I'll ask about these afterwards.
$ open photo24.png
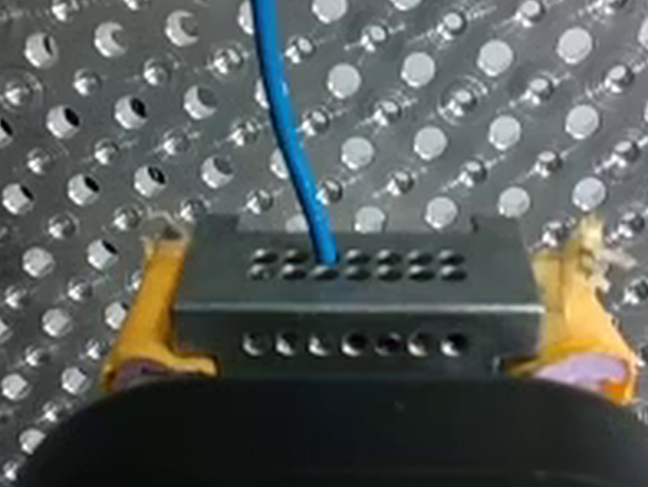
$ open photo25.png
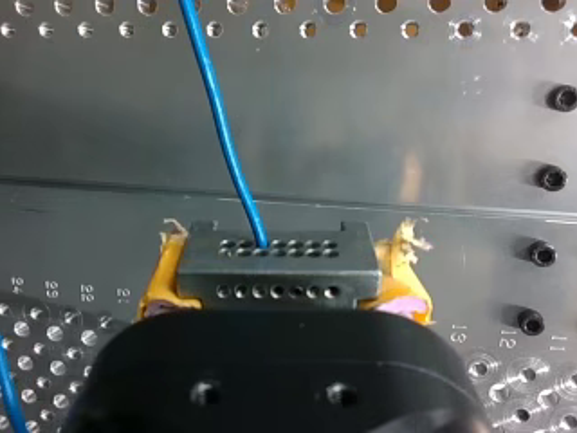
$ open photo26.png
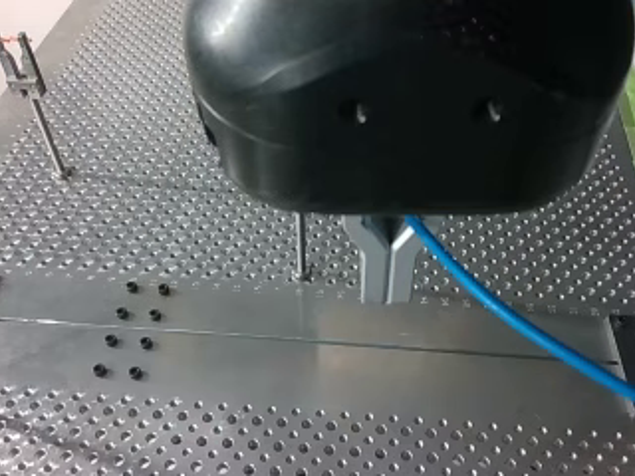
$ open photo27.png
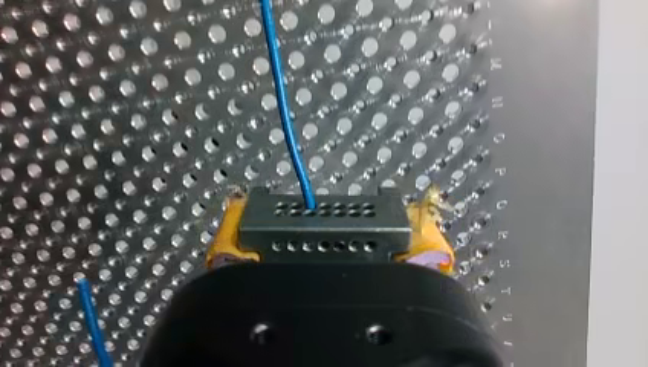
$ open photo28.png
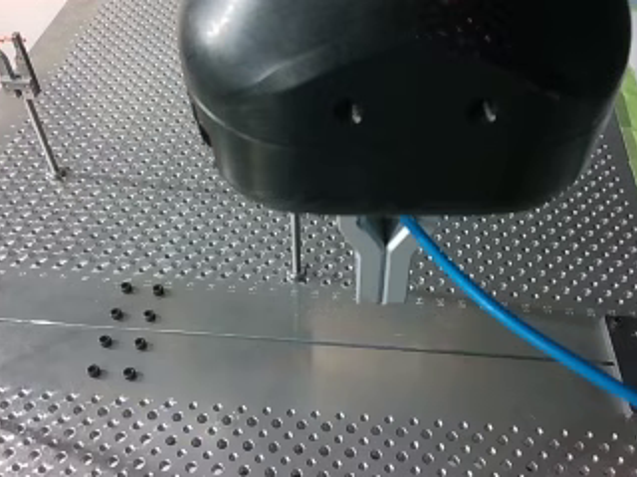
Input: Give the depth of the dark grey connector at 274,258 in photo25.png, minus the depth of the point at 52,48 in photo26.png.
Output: -0.758 m
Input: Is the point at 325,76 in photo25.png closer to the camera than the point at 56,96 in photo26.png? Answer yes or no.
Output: Yes
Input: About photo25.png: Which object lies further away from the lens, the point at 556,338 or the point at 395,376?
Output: The point at 556,338
